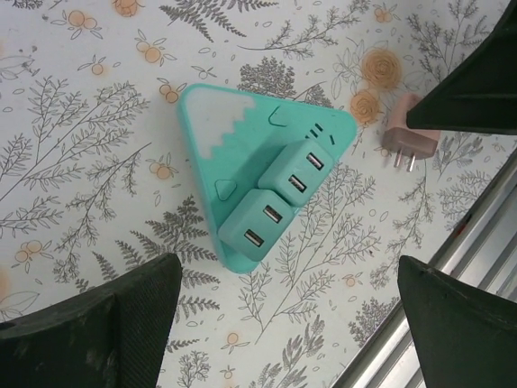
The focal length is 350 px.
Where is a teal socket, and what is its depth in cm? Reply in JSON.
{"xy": [257, 223], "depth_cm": 20.7}
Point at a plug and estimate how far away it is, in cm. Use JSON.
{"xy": [299, 170], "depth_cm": 21.4}
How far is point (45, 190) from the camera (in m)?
0.258
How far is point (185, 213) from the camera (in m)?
0.277
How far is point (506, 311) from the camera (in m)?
0.084
